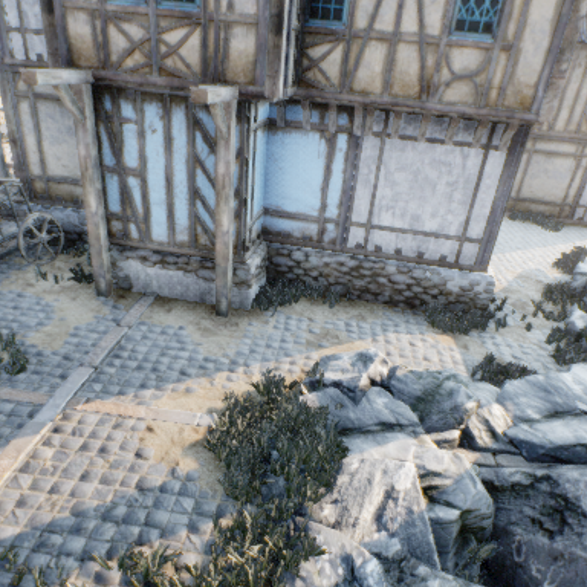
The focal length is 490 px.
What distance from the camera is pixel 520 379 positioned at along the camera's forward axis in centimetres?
808

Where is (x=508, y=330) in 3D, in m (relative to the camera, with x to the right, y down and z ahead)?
(4.61, 0.88, 10.55)

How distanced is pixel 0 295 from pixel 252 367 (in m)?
5.63

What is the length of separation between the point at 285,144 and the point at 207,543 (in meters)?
8.00

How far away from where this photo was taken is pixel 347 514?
5361 mm

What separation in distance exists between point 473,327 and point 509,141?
360 cm

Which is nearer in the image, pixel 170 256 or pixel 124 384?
pixel 124 384

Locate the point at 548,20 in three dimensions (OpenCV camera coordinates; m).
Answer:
(4.05, -4.25, 8.53)

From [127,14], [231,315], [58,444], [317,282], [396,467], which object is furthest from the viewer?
[317,282]

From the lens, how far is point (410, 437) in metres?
6.59

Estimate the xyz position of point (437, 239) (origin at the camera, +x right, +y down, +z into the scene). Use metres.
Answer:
(3.06, -1.06, 10.69)

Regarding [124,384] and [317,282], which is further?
[317,282]

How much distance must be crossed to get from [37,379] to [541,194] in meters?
18.9

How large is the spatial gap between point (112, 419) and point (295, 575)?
3518 mm

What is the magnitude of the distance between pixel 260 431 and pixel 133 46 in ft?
21.9

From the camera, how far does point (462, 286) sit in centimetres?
1075

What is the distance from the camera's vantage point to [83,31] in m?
8.76

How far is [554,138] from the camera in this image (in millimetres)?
18839

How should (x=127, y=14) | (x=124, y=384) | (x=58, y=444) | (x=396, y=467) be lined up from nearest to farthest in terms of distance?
(x=396, y=467)
(x=58, y=444)
(x=124, y=384)
(x=127, y=14)

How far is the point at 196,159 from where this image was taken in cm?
937

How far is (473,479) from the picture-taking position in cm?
586

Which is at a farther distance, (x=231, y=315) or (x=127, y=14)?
(x=231, y=315)

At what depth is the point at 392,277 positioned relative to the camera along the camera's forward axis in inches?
432
